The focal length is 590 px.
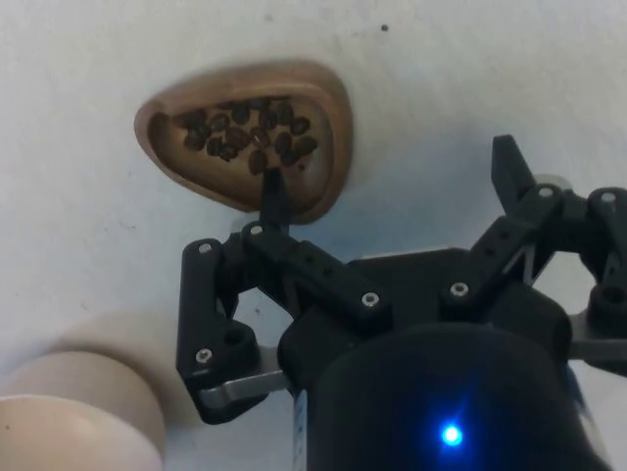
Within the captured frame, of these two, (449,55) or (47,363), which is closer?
(449,55)

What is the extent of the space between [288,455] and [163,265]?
19.7 cm

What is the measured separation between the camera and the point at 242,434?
0.43 m

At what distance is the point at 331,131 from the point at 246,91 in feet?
0.14

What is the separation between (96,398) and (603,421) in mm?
322

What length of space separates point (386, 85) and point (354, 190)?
57 mm

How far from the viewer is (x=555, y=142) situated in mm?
275

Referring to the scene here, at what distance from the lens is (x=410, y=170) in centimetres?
28.9

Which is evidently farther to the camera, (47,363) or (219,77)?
(47,363)

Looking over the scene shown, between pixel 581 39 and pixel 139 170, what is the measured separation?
20.8 centimetres

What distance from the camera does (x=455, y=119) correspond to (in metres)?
0.27

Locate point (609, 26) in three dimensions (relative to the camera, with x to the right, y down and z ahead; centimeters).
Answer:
(11.9, -8.8, 24.2)

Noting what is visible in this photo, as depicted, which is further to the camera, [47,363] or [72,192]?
[47,363]

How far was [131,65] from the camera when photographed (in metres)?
0.26

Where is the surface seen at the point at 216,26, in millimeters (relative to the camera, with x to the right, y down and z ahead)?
(-42, -92, 251)

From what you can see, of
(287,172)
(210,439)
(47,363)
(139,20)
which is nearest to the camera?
(139,20)

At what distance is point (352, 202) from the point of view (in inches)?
11.91

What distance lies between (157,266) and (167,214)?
38 mm

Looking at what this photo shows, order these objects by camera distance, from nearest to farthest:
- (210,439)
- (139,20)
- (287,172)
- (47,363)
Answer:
(139,20)
(287,172)
(47,363)
(210,439)

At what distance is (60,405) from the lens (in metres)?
0.40

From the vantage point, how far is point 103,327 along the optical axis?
0.37 meters

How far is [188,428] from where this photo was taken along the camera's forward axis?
1.418 feet

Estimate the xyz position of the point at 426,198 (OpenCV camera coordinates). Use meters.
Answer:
(0.056, -0.024, 0.298)
